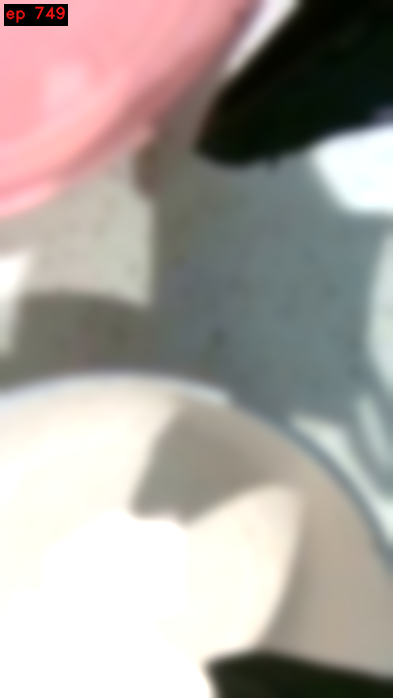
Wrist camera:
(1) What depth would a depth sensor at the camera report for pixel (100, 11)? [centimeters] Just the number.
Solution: 17.2
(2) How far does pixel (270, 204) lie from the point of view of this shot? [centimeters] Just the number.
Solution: 18.5
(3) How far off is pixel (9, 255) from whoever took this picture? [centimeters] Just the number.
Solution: 17.9
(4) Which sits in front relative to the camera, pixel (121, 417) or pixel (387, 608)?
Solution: pixel (387, 608)
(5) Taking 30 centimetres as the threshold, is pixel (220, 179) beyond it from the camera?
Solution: nope
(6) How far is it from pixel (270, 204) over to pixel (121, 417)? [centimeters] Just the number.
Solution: 6.7
